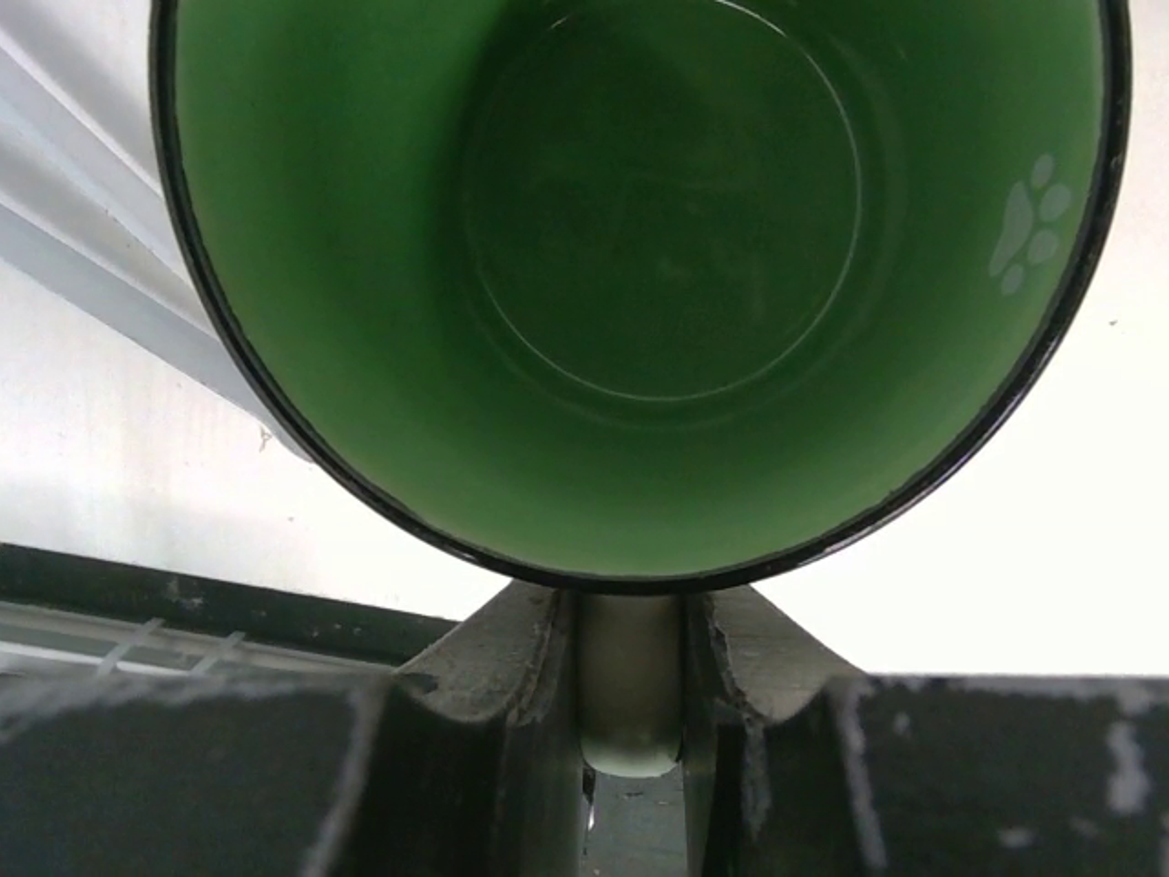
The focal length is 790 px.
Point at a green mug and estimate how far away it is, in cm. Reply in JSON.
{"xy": [642, 256], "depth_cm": 17.6}
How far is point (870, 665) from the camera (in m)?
0.238
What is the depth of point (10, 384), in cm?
21.9
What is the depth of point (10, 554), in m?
0.240
